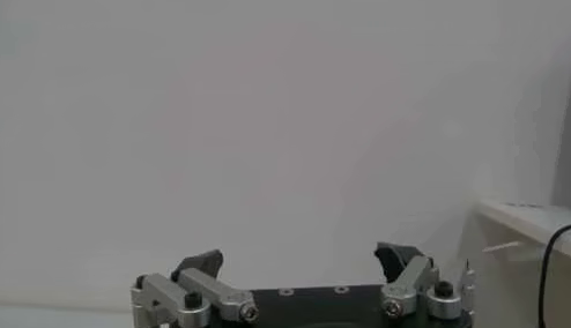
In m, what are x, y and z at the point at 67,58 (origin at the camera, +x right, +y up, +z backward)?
(-0.312, 0.151, -0.537)

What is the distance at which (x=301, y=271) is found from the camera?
1.935ft

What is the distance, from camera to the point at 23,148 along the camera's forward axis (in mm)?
551

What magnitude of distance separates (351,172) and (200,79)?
0.261m

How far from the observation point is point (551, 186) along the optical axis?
1.901ft

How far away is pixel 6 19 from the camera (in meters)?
0.527

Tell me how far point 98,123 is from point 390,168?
1.427 ft

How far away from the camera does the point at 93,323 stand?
54.1 centimetres

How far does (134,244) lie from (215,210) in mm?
135

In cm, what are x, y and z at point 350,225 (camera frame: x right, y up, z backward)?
(9.9, -9.4, -58.2)

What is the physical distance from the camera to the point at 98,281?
58.1cm

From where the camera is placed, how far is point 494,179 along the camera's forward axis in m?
0.578

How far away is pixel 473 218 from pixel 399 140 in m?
0.169

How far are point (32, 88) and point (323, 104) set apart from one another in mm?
420

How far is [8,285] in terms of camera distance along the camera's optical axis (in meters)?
0.577

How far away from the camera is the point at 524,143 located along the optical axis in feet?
1.878

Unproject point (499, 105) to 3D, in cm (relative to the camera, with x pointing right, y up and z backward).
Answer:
(31.8, 8.6, -56.6)

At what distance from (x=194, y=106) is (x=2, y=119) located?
0.280 m
